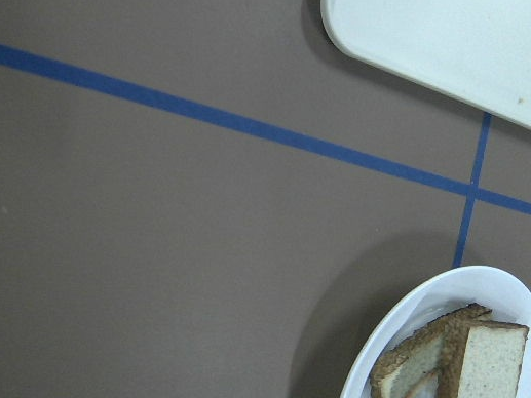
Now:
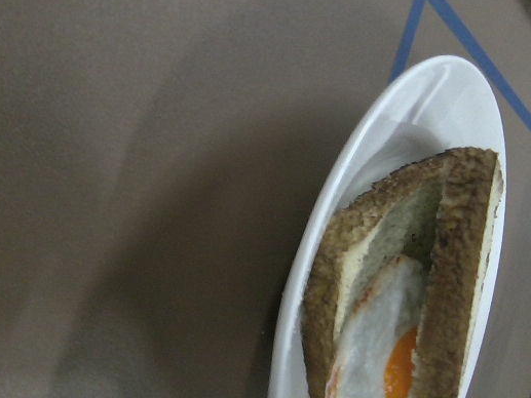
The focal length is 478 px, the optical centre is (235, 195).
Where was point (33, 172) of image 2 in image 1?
[285, 365]
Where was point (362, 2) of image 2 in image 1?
[430, 227]
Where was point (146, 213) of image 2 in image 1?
[329, 369]
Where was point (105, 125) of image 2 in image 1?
[309, 338]
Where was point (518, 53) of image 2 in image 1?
out of view
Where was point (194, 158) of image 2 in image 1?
[348, 339]
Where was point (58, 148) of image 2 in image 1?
[293, 352]
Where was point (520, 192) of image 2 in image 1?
out of view
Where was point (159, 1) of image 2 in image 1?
[326, 279]
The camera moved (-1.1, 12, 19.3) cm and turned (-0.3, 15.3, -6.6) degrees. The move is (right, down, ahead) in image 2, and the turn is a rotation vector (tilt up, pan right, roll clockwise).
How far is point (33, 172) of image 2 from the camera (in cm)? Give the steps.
Match in image 1: (285, 365)
Lens distortion: small
Corrected for the turn = (285, 365) rotated by (0.3, -15.3, 6.6) degrees = (137, 362)
Parallax in y = 362 - 172 = 190 px
Pixels from centre = 362 - 195 = 167 px
Depth = (focal length * move down - pixels from centre * move ahead) / parallax = (478 * 12 - 167 * 19.3) / 190 = (5736 - 3223.1) / 190 = 2512.9 / 190 = 13.2 cm
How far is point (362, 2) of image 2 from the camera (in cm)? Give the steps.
Match in image 1: (430, 227)
Lens distortion: small
Corrected for the turn = (430, 227) rotated by (0.3, -15.3, 6.6) degrees = (289, 236)
Parallax in y = 236 - 2 = 234 px
Pixels from centre = 236 - 195 = 41 px
Depth = (focal length * move down - pixels from centre * move ahead) / parallax = (478 * 12 - 41 * 19.3) / 234 = (5736 - 791.3) / 234 = 4944.7 / 234 = 21.1 cm
